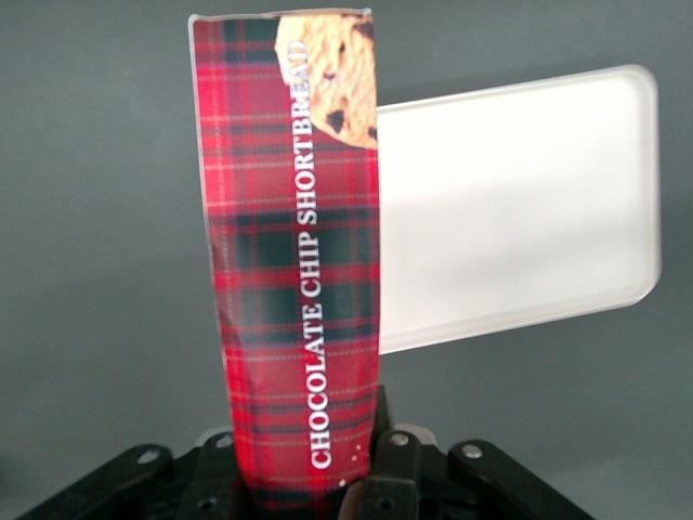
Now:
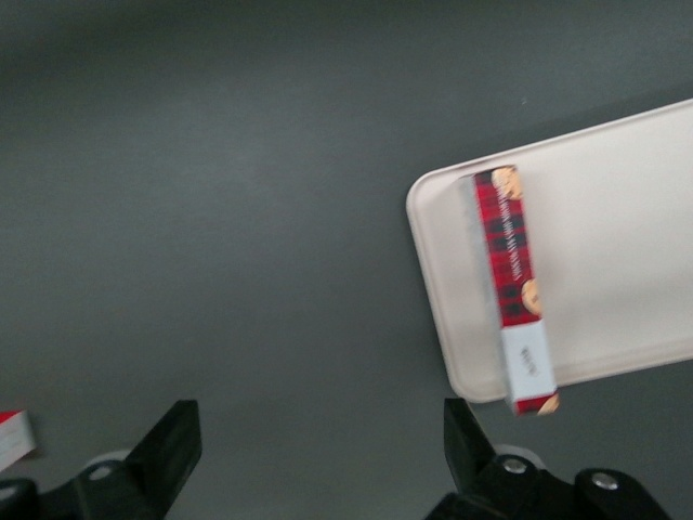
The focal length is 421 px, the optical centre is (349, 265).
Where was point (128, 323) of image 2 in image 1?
[2, 260]
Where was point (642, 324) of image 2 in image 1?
[538, 274]
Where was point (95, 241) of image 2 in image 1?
out of view
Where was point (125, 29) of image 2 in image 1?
out of view
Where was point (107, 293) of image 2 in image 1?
out of view
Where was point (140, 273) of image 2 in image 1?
[18, 202]
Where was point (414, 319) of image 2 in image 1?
hidden
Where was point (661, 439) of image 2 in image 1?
[546, 379]
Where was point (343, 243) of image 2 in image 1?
hidden
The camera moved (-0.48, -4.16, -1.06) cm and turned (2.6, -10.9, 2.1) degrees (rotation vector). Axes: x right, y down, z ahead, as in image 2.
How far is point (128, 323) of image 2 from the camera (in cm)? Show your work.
In image 1: (2, 260)
Lens distortion: small
Corrected for the turn = (2, 260) rotated by (-2.6, 10.9, -2.1) degrees = (120, 288)
Disparity in y = 288 - 323 = -35 px
Pixels from centre = 288 - 265 = 23 px
Depth = (focal length * move down - pixels from centre * move ahead) / disparity = (421 * (-4.16) - 23 * (-1.06)) / (-35) = (-1751.36 - (-24.38)) / (-35) = -1726.98 / (-35) = 49.3 cm
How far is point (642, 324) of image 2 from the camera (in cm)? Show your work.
In image 1: (538, 274)
Lens distortion: small
Corrected for the turn = (538, 274) rotated by (-2.6, 10.9, -2.1) degrees = (646, 286)
Disparity in y = 286 - 324 = -38 px
Pixels from centre = 286 - 265 = 21 px
Depth = (focal length * move down - pixels from centre * move ahead) / disparity = (421 * (-4.16) - 21 * (-1.06)) / (-38) = (-1751.36 - (-22.26)) / (-38) = -1729.1 / (-38) = 45.5 cm
